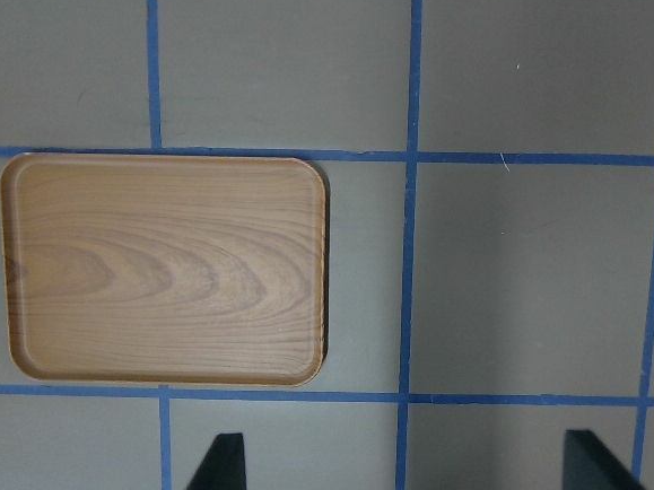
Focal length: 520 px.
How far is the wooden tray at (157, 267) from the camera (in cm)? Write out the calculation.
Physical span ≈ 31.3 cm
Edges: (5, 266), (325, 272)
Span in pixels = √((325 − 5)² + (272 − 266)²) = 320 px
Distance = focal length × physical span / span in pixels = 520 × 31.3 / 320 = 50.9 cm
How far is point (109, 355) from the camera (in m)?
0.526
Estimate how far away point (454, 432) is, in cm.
53.5
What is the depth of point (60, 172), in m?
0.502
